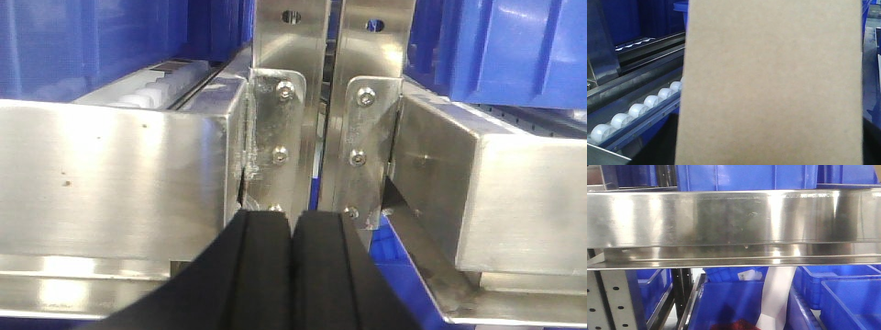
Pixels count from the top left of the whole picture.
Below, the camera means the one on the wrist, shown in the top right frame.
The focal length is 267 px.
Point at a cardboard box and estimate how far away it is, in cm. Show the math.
Position in the image: (773, 67)
Edges: (684, 66), (861, 66)
Size in pixels = 861 − 684 = 177 px
Real size ≈ 5.4 cm
Distance = focal length × real size ÷ size in pixels = 267 × 5.4 ÷ 177 = 8.1 cm
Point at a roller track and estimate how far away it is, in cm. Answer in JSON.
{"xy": [636, 117], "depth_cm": 46.4}
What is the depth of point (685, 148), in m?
0.08
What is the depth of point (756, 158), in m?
0.08
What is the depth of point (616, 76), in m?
0.54
